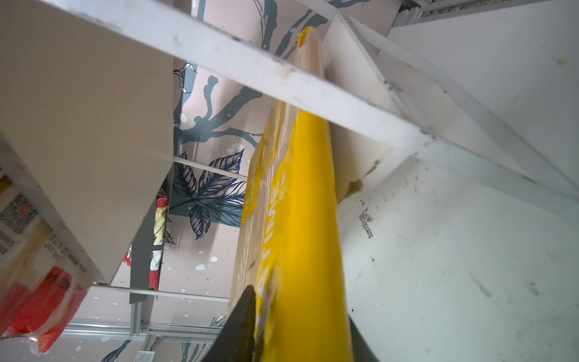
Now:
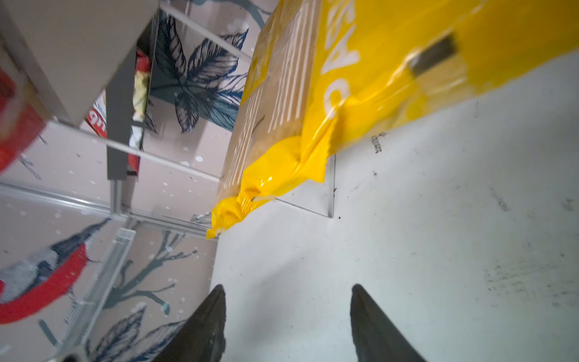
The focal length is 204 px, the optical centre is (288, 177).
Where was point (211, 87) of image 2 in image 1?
[219, 196]
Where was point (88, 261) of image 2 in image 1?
out of view
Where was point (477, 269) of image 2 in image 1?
out of view
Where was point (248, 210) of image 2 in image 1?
hidden
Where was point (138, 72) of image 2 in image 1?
[158, 209]
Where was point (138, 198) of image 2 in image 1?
[157, 311]
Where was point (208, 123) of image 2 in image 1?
[219, 225]
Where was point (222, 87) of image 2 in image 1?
[228, 194]
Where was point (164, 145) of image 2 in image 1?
[181, 253]
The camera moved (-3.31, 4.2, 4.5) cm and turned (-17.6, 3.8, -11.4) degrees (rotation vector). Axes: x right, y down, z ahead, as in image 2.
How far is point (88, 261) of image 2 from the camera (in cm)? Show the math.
Same point in image 1: out of view, so can't triangulate
Depth: about 70.5 cm
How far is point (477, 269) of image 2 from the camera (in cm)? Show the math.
Same point in image 1: out of view, so can't triangulate
Depth: about 16.6 cm
